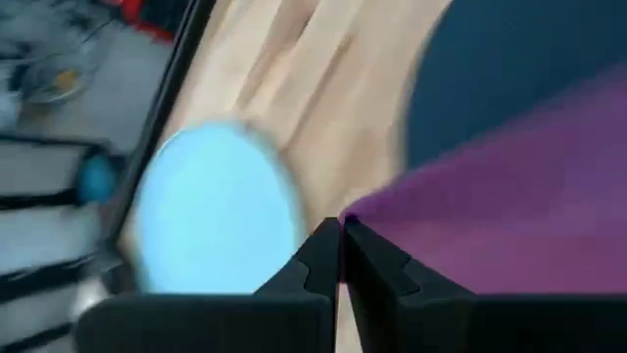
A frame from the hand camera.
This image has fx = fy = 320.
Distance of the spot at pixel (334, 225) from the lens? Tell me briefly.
Depth: 9.8 cm.
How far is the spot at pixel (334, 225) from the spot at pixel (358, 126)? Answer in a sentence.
The distance is about 20.5 cm.
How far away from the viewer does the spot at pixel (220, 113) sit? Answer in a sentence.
I'd estimate 38.1 cm.
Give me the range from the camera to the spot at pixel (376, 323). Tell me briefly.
Approximately 7.1 cm.
